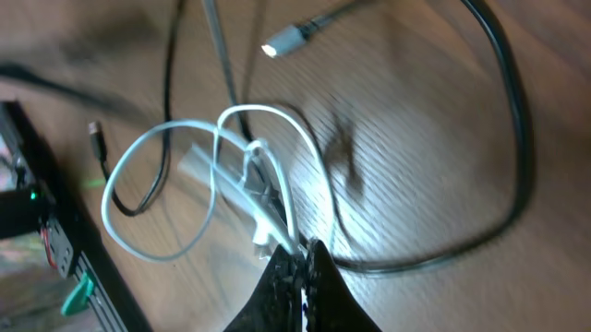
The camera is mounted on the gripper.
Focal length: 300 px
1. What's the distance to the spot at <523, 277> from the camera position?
135 millimeters
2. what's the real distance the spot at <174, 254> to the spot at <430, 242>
233 millimeters
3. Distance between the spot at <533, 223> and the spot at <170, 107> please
261 millimeters
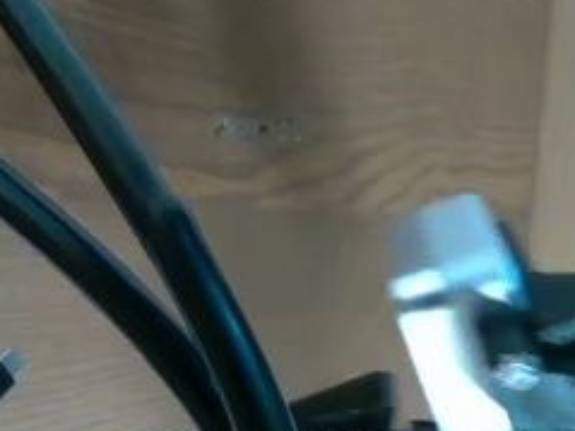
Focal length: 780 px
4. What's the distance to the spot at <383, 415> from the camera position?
212 millimeters
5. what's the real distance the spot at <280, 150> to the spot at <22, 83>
184 millimeters
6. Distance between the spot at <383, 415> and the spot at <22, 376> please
192 millimeters
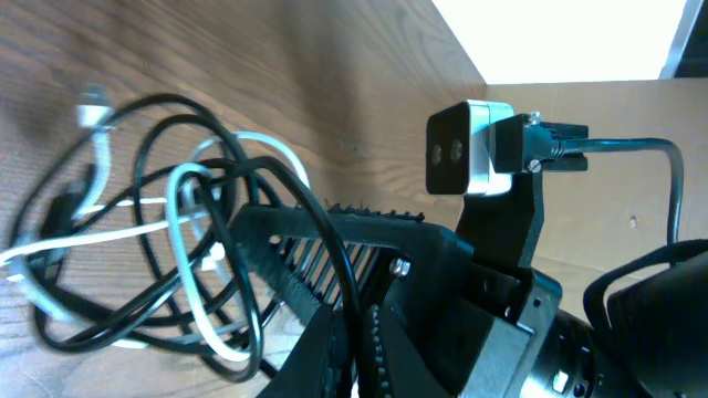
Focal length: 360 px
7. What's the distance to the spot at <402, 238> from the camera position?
129 millimeters
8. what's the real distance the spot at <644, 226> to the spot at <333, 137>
657 millimeters
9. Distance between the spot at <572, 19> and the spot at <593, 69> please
194 millimeters
